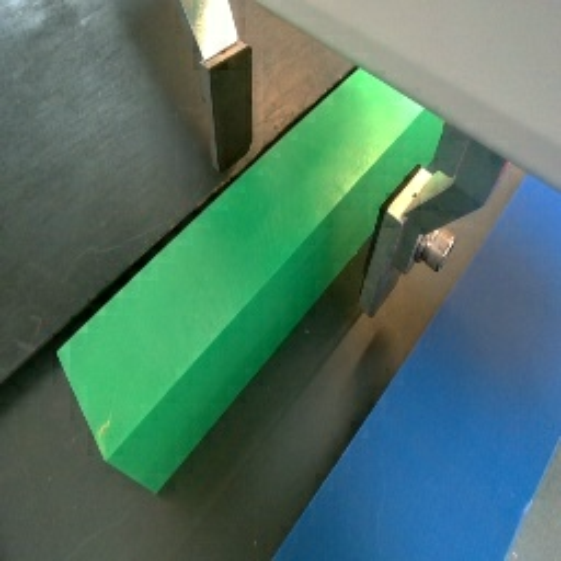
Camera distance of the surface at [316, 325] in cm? Roughly 14.8cm.
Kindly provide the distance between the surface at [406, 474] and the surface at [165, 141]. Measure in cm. Roughly 14.9cm.
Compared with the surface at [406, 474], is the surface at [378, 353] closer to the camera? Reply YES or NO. NO.
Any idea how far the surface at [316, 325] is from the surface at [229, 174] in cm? Roughly 7.8cm.
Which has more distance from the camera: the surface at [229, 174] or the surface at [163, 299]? The surface at [229, 174].
